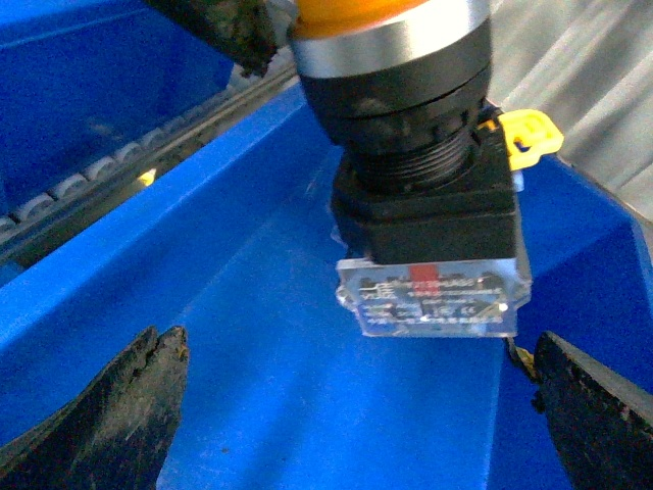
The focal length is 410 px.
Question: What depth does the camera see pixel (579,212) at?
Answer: 17.9 in

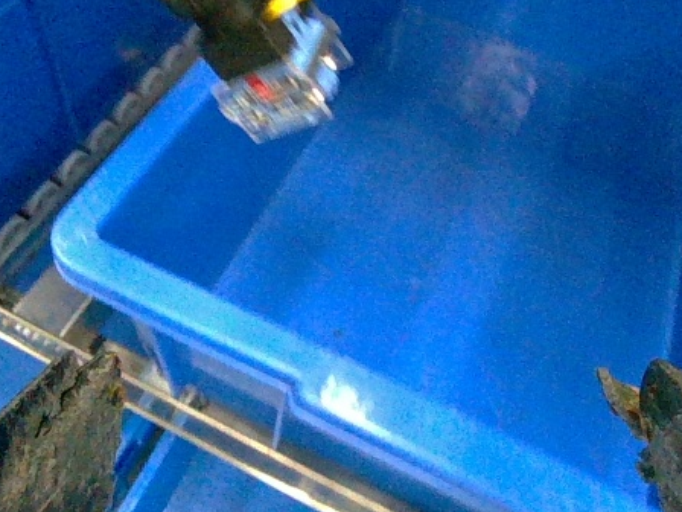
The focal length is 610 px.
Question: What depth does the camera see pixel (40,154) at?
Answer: 16.5 in

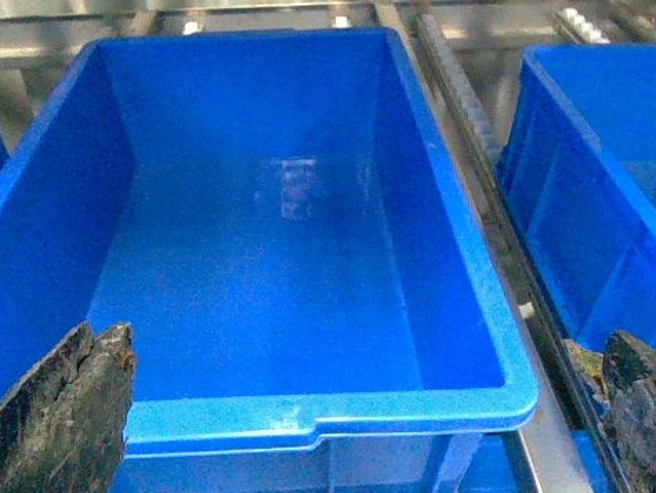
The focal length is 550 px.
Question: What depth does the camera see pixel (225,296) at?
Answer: 22.1 in

